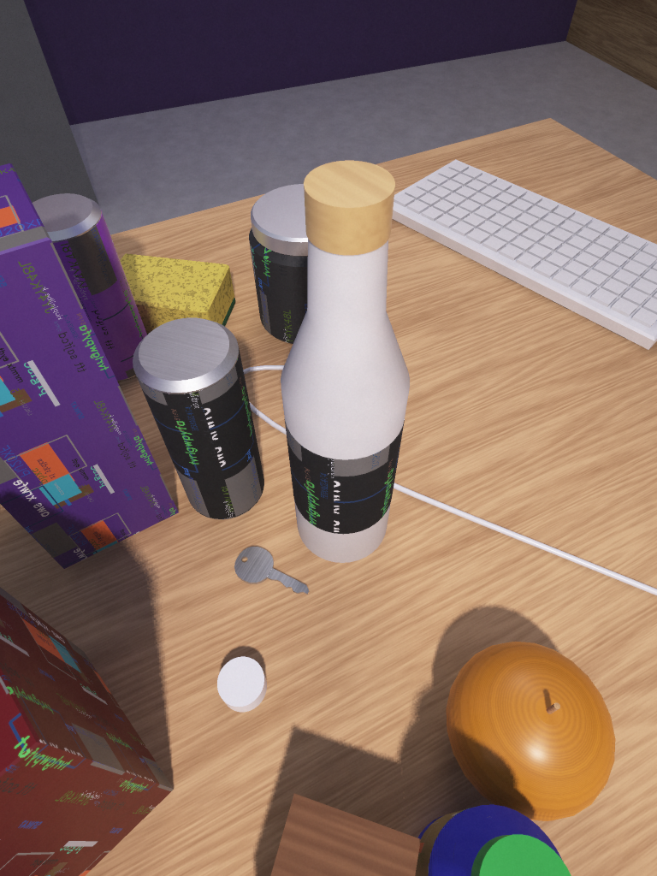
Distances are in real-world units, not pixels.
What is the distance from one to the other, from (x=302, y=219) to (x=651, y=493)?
312mm

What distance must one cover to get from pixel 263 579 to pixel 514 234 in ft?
1.347

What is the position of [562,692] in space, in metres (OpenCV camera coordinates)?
(0.102, 0.110, 0.235)

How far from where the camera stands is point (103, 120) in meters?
2.612

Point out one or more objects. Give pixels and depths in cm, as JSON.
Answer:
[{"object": "can", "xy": [203, 413], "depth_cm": 27.3}, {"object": "bottle", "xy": [345, 367], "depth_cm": 21.8}]

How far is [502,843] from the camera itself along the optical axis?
0.173 m

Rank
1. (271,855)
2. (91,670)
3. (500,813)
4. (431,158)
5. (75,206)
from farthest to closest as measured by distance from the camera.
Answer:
1. (431,158)
2. (75,206)
3. (91,670)
4. (271,855)
5. (500,813)

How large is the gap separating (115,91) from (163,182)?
2.336ft

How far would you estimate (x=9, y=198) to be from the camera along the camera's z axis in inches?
8.57

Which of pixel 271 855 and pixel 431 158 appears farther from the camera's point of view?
pixel 431 158

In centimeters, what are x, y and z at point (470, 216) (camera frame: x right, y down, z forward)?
(14.4, -22.5, 55.0)

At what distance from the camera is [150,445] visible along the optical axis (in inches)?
15.81

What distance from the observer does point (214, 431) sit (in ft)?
0.941

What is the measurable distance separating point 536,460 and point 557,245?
24.7 centimetres

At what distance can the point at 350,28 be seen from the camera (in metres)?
2.717

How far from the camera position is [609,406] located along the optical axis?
420 millimetres

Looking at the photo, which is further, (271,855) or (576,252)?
(576,252)

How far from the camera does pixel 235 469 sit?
0.321 metres
